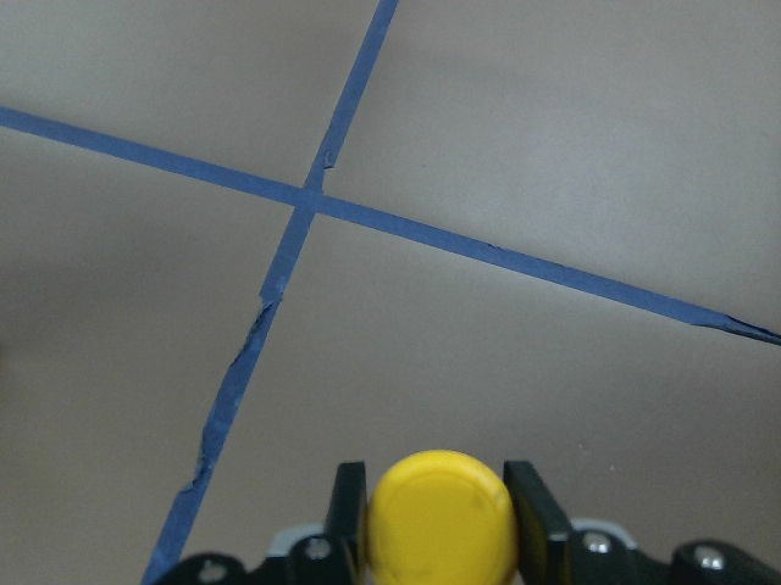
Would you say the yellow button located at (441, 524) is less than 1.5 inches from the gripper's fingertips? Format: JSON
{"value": true}

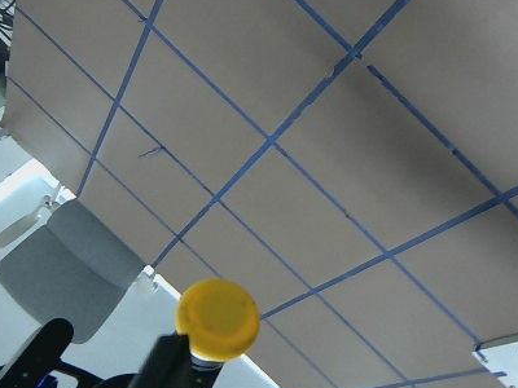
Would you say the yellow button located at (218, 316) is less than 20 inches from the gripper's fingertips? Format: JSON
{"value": true}

